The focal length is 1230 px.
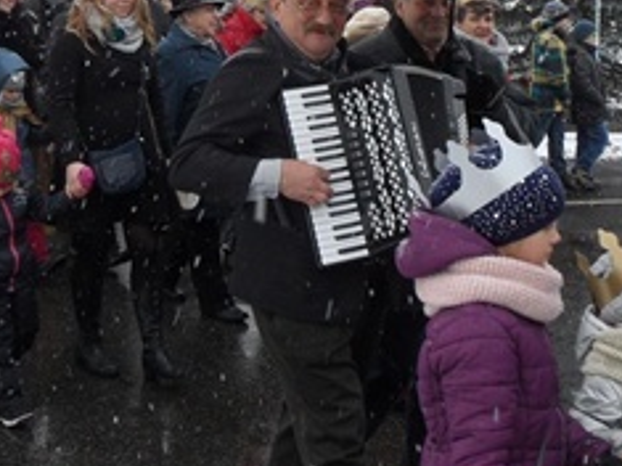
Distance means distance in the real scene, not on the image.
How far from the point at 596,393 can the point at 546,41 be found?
899 cm

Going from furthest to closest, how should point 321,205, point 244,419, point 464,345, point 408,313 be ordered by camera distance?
point 244,419, point 408,313, point 321,205, point 464,345

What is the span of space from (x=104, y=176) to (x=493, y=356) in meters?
3.53

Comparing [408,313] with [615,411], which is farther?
[408,313]

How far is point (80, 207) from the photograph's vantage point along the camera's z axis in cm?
604

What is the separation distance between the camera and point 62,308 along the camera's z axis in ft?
25.1

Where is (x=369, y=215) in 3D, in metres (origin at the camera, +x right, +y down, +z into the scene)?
(0.18, -0.05, 3.80)

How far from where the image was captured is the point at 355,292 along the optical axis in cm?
389

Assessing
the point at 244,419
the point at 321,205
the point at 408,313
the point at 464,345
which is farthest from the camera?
the point at 244,419

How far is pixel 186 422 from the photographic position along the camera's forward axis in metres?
5.75

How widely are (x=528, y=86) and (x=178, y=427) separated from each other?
7.63 m

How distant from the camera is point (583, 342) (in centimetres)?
312

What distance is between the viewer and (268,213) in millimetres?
3887

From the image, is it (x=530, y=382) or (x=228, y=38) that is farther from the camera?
(x=228, y=38)

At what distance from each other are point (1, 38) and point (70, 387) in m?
3.38

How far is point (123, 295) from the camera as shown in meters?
8.03

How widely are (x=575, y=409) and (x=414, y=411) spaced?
1.49m

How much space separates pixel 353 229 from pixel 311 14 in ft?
2.40

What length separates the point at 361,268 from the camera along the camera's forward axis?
3.92 m

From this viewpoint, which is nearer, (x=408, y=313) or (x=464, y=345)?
(x=464, y=345)

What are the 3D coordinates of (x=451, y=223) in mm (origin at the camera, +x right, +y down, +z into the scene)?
(321, -22, 2799)

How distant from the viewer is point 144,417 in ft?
19.1

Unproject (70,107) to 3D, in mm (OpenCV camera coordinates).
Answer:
(-1132, -594, 5807)
